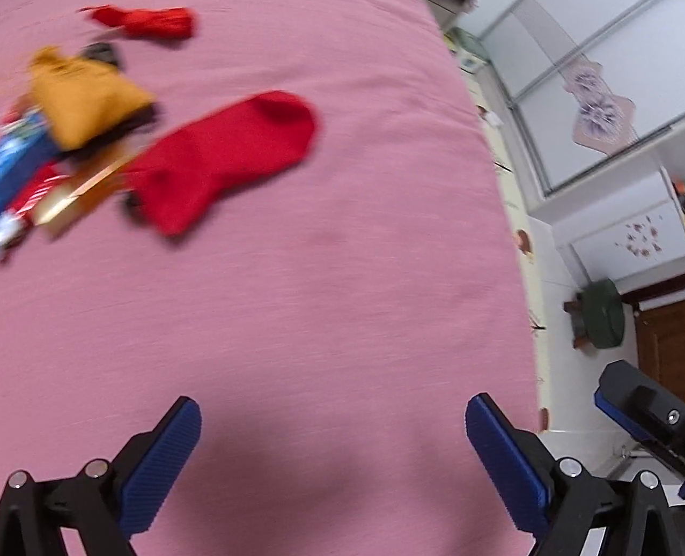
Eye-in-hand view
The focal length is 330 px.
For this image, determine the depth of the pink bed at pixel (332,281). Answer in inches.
11.2in.
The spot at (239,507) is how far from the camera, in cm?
19.6cm.
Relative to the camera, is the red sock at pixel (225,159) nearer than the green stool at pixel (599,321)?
Yes.
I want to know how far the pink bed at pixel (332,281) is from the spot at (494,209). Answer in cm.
27.9cm.
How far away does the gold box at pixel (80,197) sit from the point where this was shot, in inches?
7.9in.
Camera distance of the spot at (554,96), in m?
1.179m.
